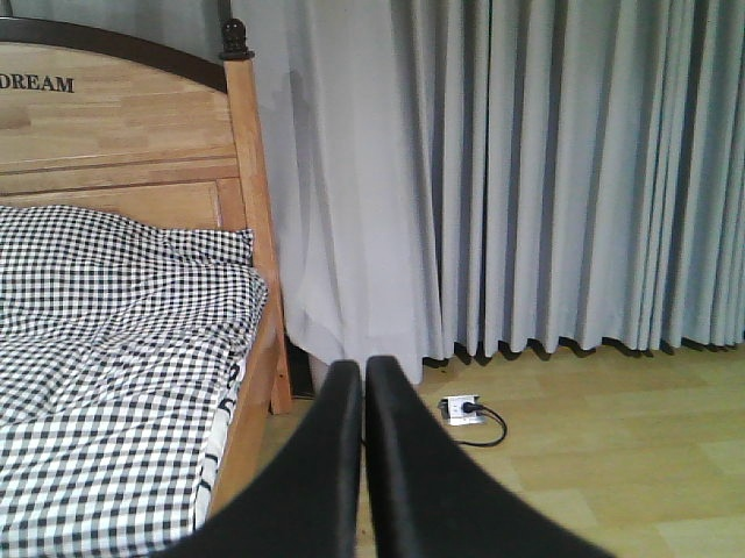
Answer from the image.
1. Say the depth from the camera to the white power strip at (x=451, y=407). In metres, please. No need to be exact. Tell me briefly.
Approximately 1.70 m.
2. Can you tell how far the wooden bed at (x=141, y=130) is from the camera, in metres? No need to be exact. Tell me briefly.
Depth: 1.47 m.
